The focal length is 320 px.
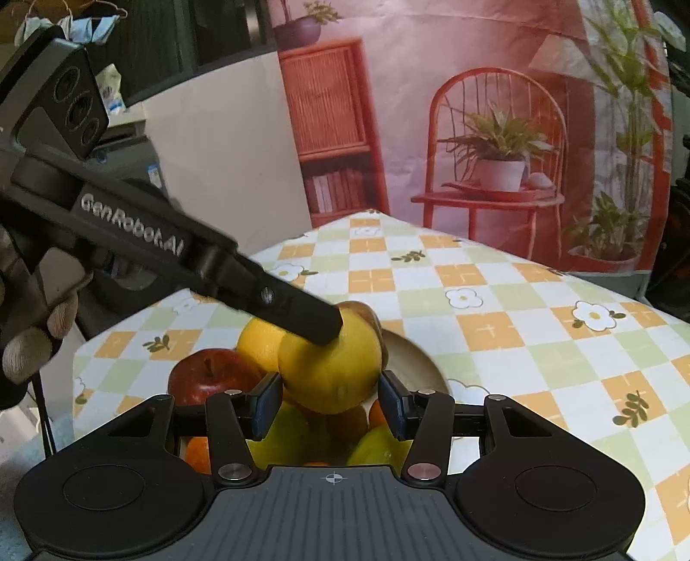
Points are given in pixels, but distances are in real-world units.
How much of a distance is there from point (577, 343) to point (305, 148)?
2.380 ft

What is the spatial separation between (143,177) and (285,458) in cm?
122.5

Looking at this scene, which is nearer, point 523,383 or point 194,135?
point 523,383

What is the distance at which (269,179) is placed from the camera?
3.651ft

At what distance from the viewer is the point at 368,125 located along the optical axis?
2.277ft

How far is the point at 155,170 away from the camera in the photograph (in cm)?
106.8

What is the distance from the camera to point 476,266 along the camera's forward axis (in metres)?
0.379

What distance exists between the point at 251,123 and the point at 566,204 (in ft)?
3.513

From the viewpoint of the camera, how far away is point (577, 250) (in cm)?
77.0

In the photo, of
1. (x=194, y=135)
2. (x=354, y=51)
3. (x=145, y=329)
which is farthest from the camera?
(x=194, y=135)

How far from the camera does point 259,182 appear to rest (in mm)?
1126

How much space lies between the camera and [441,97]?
24.72 inches

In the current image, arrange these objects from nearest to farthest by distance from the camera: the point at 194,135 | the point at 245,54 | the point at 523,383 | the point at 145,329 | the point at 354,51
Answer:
the point at 523,383, the point at 145,329, the point at 354,51, the point at 245,54, the point at 194,135

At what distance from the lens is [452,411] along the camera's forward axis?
83mm

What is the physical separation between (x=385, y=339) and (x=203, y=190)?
116.0 centimetres

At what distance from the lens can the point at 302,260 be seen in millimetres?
464

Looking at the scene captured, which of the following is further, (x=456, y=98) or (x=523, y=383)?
(x=456, y=98)

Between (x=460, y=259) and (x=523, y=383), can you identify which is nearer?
(x=523, y=383)

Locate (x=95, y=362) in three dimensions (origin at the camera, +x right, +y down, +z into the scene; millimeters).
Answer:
(-298, 77, 323)

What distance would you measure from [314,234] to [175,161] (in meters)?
0.916

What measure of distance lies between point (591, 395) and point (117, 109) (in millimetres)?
1553

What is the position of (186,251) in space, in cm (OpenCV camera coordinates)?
(-3.8, -1.3, 7.8)

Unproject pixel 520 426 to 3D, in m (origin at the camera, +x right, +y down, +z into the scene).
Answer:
(0.053, 0.034, 0.073)
